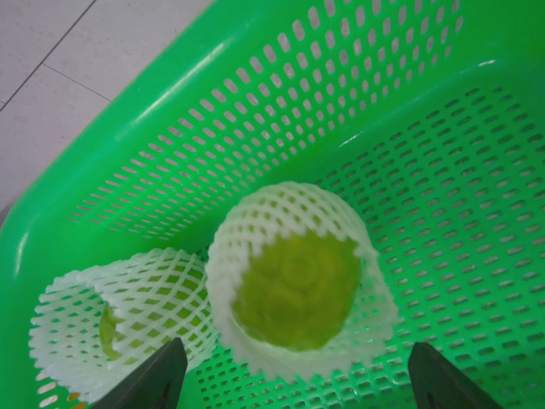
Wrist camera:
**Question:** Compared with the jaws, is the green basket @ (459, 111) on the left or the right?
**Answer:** right

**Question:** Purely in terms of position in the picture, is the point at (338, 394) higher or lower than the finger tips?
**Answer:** lower

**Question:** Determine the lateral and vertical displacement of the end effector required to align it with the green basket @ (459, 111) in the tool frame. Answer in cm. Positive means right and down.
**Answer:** 9.6, -7.8

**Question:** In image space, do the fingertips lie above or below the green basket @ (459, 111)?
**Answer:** below

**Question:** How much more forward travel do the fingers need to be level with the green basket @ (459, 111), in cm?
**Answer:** 9.0

